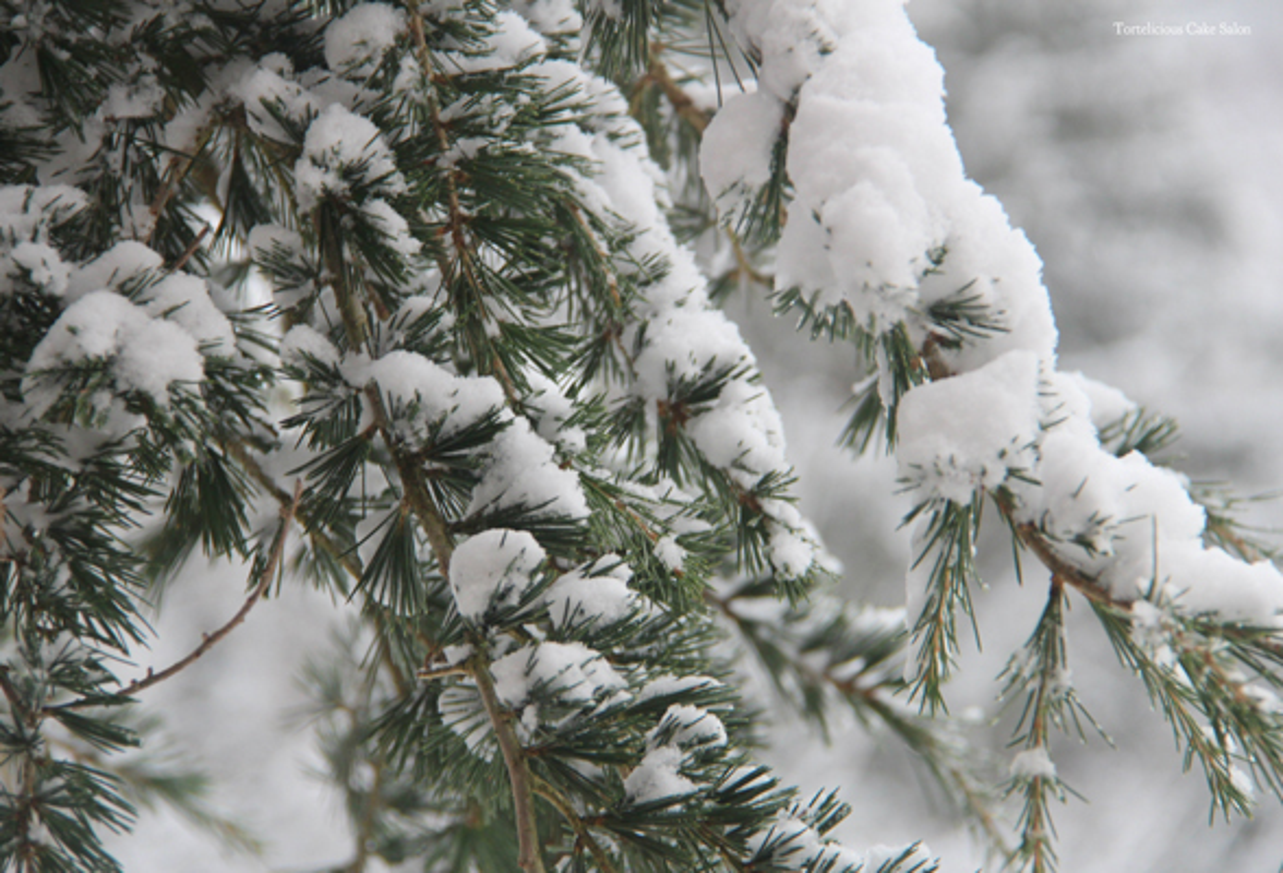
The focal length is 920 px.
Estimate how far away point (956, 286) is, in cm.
28.1
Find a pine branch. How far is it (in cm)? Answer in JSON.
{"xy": [219, 634], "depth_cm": 36.9}
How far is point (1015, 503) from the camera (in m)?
0.271
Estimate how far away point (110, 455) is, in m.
0.348
